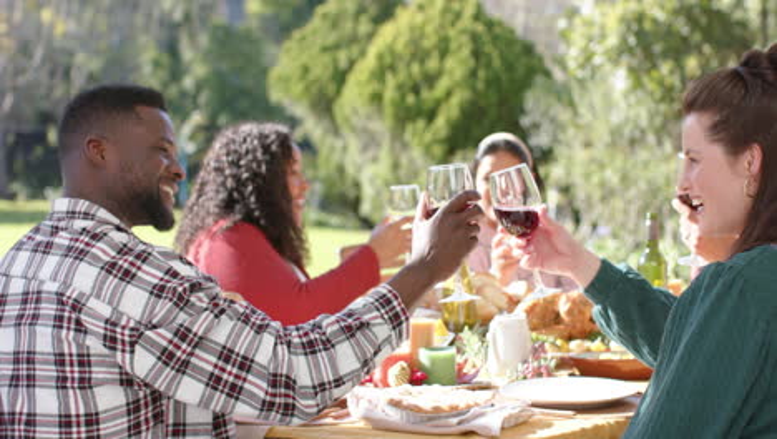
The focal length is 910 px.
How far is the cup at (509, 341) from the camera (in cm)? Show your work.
Edges: (509, 313), (509, 378)
Actual size ~ 19.3 cm
Size in the image = 378 - 313 = 65 px
Distance = focal length * actual size / size in the image = 910 * 19.3 / 65 = 270.2 cm
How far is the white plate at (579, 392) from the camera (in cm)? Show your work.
Edges: (499, 389), (640, 389)
Actual size ~ 36.1 cm
Size in the image = 640 - 499 = 141 px
Distance = focal length * actual size / size in the image = 910 * 36.1 / 141 = 233.0 cm
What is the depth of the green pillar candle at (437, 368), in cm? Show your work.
Edges: (417, 359), (456, 359)
Actual size ~ 11.0 cm
Size in the image = 456 - 417 = 39 px
Distance = focal length * actual size / size in the image = 910 * 11.0 / 39 = 256.7 cm
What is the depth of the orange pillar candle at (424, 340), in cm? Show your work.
Edges: (417, 318), (417, 364)
Actual size ~ 13.6 cm
Size in the image = 364 - 318 = 46 px
Distance = focal length * actual size / size in the image = 910 * 13.6 / 46 = 269.0 cm
